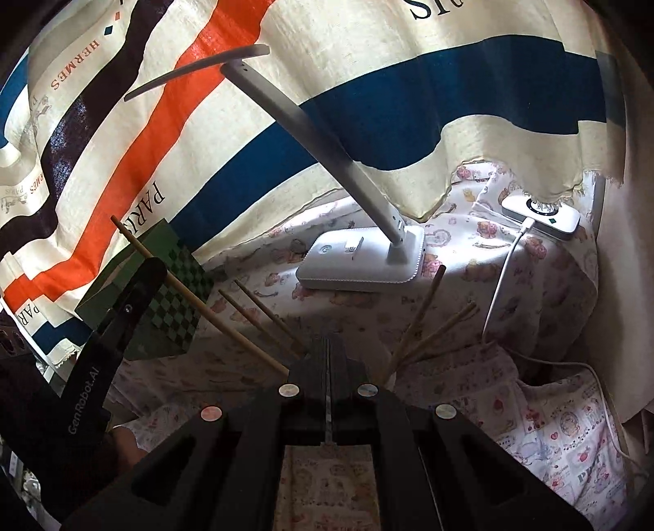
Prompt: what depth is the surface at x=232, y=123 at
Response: around 221 millimeters

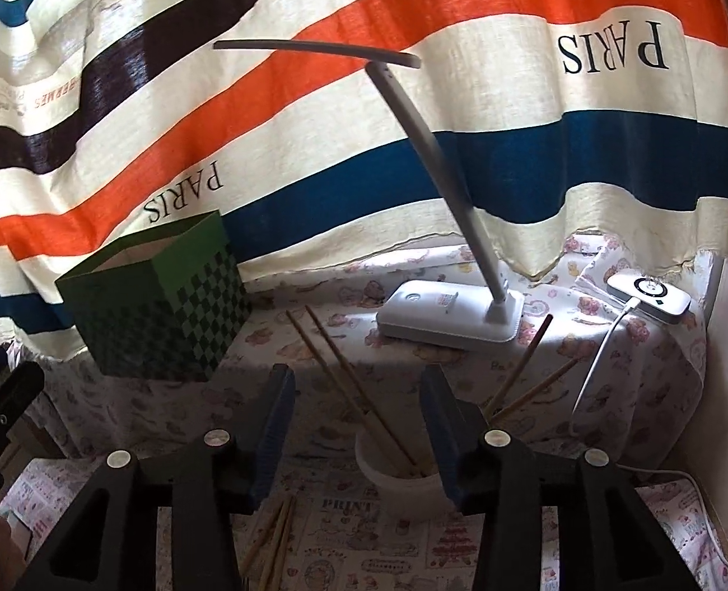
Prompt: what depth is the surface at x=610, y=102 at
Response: around 187 millimeters

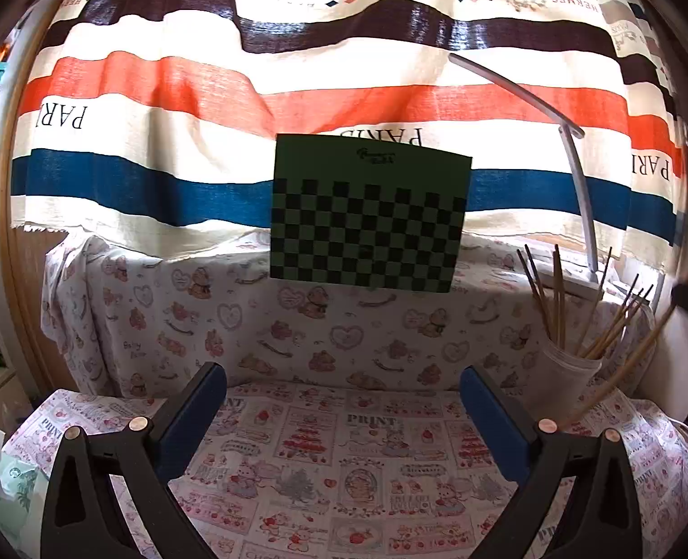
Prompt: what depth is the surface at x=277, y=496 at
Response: around 170 millimeters

